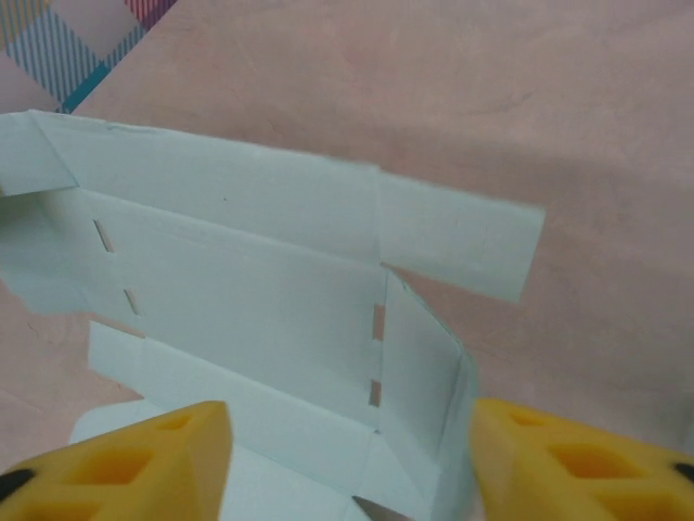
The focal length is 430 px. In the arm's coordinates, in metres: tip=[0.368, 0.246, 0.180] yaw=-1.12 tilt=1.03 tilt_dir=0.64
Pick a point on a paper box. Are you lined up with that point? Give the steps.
Paper box: at (244, 254)
Spot straight below the gripper: (438, 478)
Offset right in the picture ≈ -0.054 m
Offset up in the picture ≈ 0.075 m
Picture right, in the arm's axes = (cos(yaw), sin(yaw)) = (cos(-1.12), sin(-1.12)) = (0.436, -0.900)
Picture up, in the arm's axes = (-sin(yaw), cos(yaw)) = (0.900, 0.436)
Move = offset right · picture right + offset up · picture up = -0.054 · (0.436, -0.900) + 0.075 · (0.900, 0.436) = (0.044, 0.081) m
Goal = tip + move = (0.368, 0.246) + (0.044, 0.081) = (0.412, 0.327) m
Length of the move = √(0.044² + 0.081²) = 0.092 m
Lined up (within 0.02 m)? 0.092 ≥ 0.02, so no
